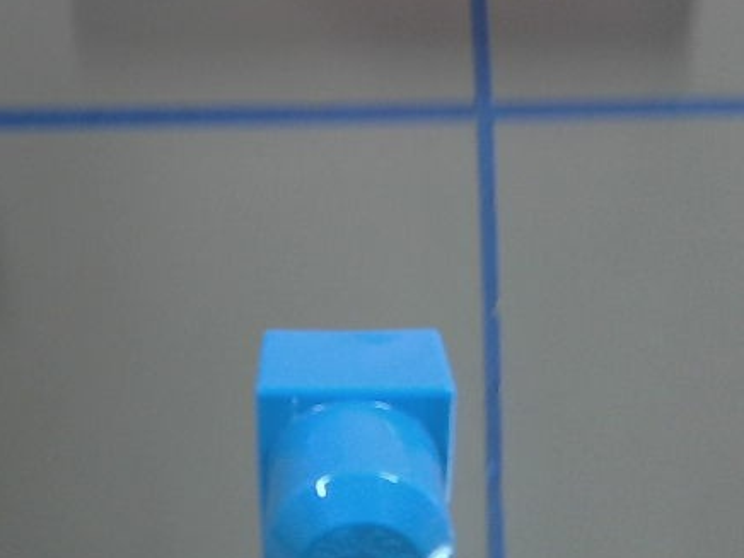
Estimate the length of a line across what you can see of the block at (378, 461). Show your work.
Real span: about 3.8 cm
Edges: (260, 461), (449, 461)
Span in pixels = 449 - 260 = 189 px
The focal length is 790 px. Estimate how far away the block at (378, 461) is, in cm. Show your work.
Depth = focal length * real span / span in pixels = 790 * 3.8 / 189 = 15.9 cm
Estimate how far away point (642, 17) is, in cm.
44.7
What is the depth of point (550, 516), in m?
0.430
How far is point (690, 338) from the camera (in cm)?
44.9
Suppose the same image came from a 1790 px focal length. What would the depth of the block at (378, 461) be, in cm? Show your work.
Depth = focal length * real span / span in pixels = 1790 * 3.8 / 189 = 36.0 cm
